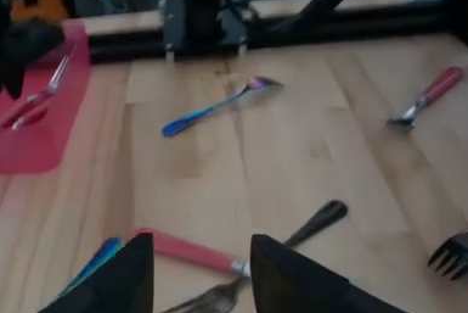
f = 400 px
The z-distance from the camera to the dark fork at (316, 222) is 35 cm.
Distance from the fingertips to the red-handled fork at (192, 255): 23 cm.
The lateral shift required before the jaws line up with the dark fork at (316, 222) is 11 cm to the right.
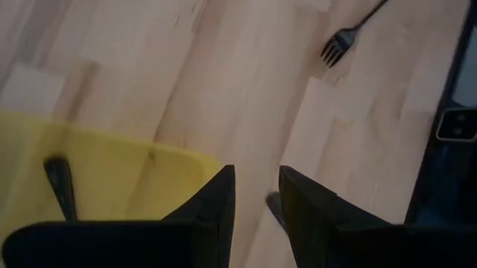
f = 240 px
The z-distance from the camera to the dark fork is 22 cm.
Distance from the fingertips to the yellow tray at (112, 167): 18 cm.
The lateral shift required before the jaws line up with the dark fork is 18 cm to the left.
